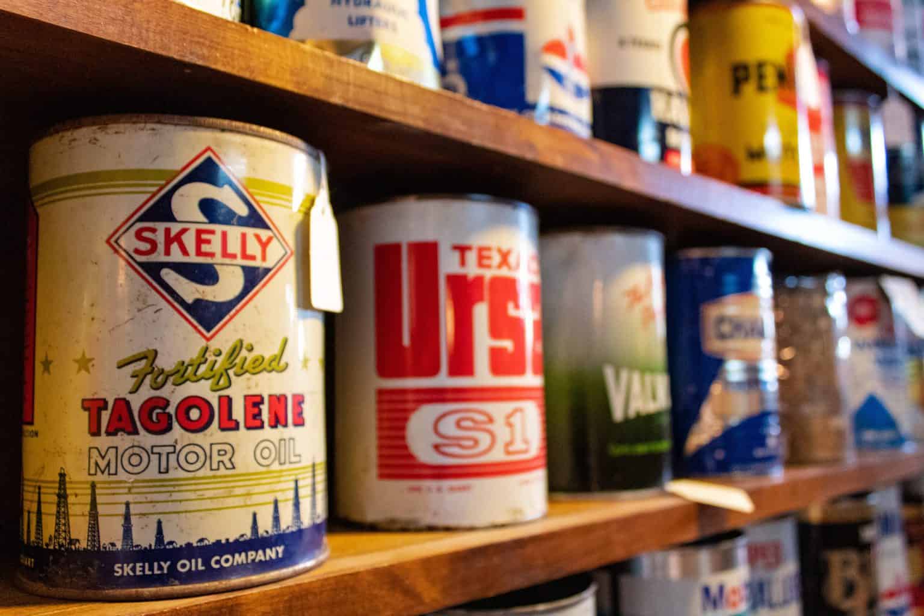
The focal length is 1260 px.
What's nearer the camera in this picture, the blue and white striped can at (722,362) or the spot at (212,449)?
the spot at (212,449)
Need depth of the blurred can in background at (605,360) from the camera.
621 millimetres
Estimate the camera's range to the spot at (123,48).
440 millimetres
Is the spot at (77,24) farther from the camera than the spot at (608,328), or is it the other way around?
the spot at (608,328)
